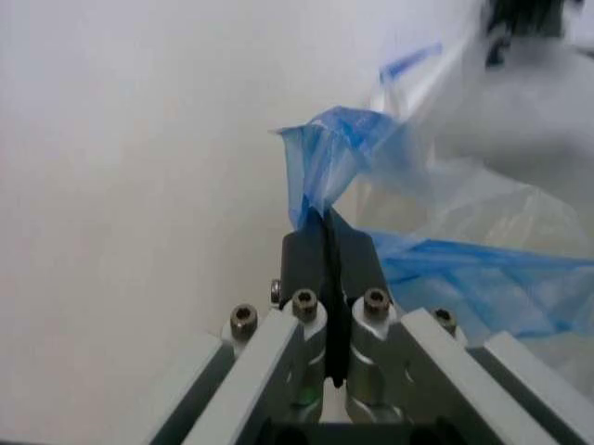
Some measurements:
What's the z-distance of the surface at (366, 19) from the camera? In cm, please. Approximately 35.2 cm
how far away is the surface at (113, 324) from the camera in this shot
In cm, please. Approximately 43.7 cm
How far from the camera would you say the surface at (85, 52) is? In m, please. Approximately 0.362 m
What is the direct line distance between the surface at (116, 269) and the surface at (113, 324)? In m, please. Approximately 0.066 m
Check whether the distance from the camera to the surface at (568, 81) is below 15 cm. No
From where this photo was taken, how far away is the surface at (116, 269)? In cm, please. Approximately 42.0 cm
